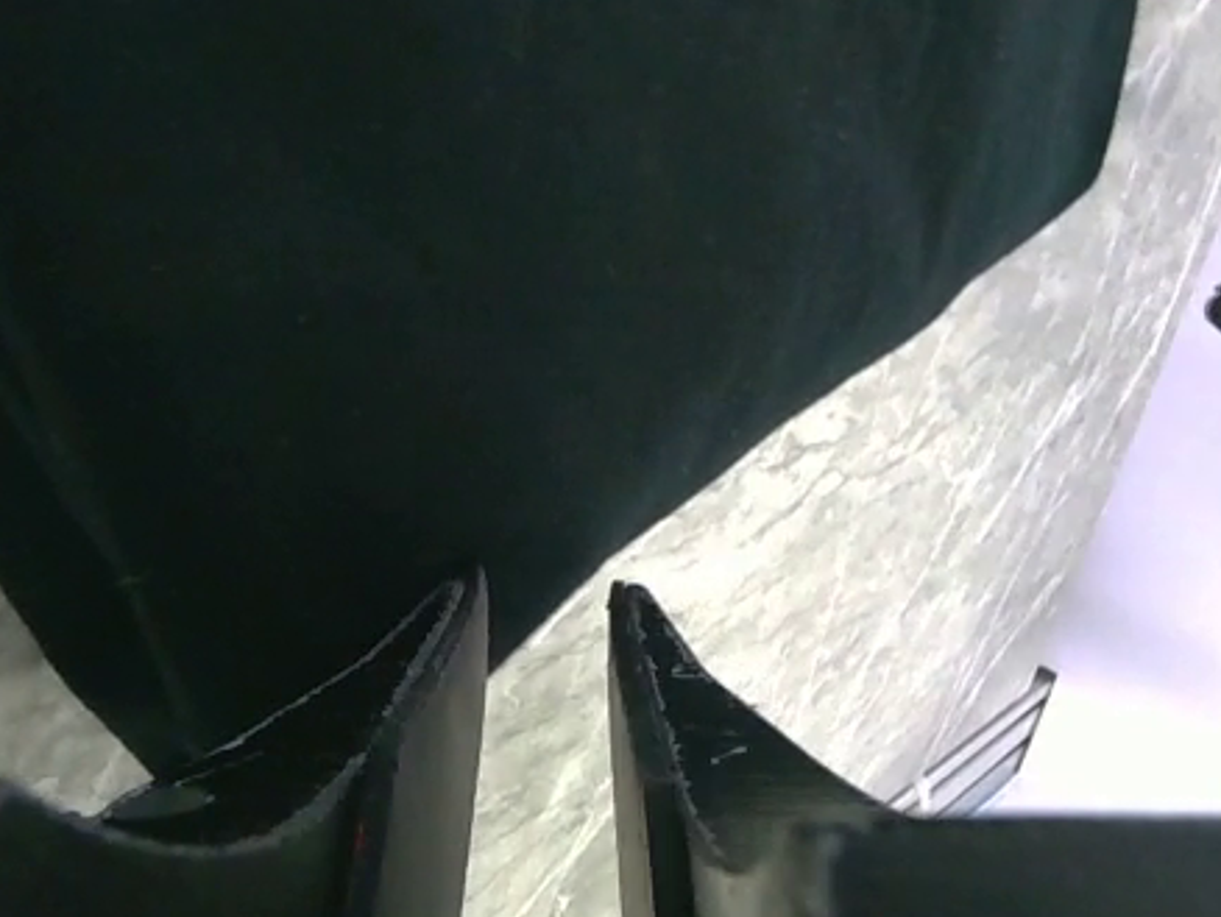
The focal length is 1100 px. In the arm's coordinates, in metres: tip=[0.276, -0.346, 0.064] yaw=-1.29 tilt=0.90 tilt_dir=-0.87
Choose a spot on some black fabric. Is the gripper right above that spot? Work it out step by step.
Black fabric: at (319, 202)
Spot straight below the gripper: (381, 507)
Gap right in the image ~ -0.003 m
Gap up in the image ~ 0.049 m
Image right, in the arm's axes = (cos(yaw), sin(yaw)) = (cos(-1.29), sin(-1.29)) = (0.277, -0.961)
Image up, in the arm's axes = (-sin(yaw), cos(yaw)) = (0.961, 0.277)
Move = gap right * image right + gap up * image up = -0.003 * (0.277, -0.961) + 0.049 * (0.961, 0.277) = (0.046, 0.016) m
Goal = tip + move = (0.276, -0.346) + (0.046, 0.016) = (0.322, -0.330) m
Distance to move = sqrt(0.046**2 + 0.016**2) = 0.049 m
Lined up (within 0.02 m)? 0.049 >= 0.02, so no
